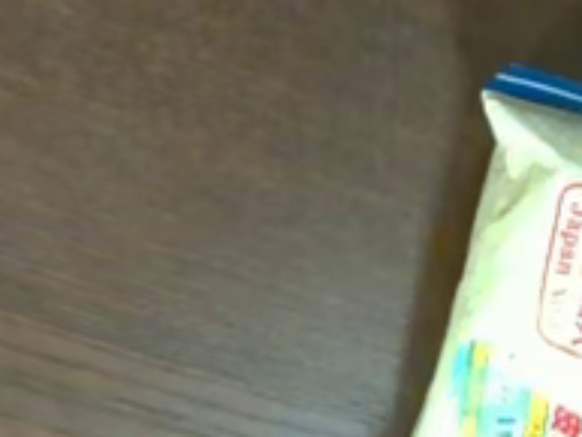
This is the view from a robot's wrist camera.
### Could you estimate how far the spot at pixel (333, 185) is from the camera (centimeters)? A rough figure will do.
About 27cm

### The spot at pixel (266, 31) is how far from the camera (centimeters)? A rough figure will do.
About 25cm

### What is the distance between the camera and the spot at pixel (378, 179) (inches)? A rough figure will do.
About 10in

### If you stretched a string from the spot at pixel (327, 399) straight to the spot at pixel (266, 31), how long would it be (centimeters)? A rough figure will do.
About 10cm

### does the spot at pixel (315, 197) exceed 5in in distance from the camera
Yes

